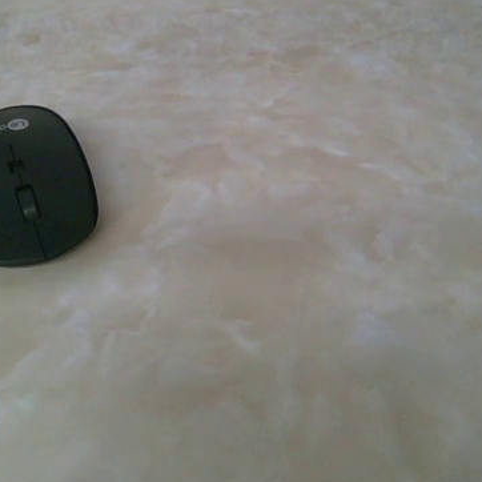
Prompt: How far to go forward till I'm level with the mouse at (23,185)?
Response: About 13.3 cm along the axis.

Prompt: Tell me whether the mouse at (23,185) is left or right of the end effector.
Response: Left.

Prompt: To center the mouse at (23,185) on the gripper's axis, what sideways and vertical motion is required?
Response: The gripper should go 9.5 cm left and 2.1 cm down.

